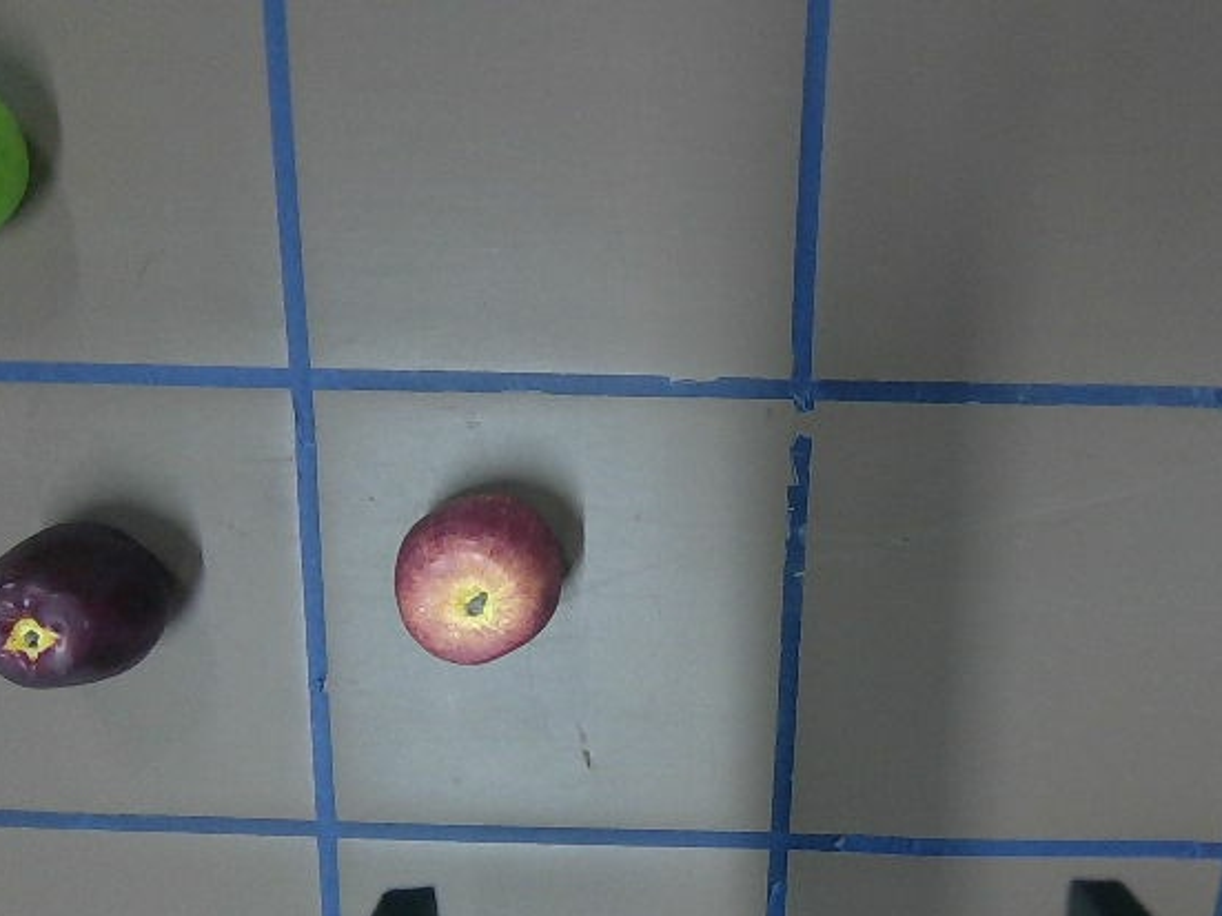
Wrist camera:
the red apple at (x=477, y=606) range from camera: 453 mm
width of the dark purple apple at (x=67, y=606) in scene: 80 mm
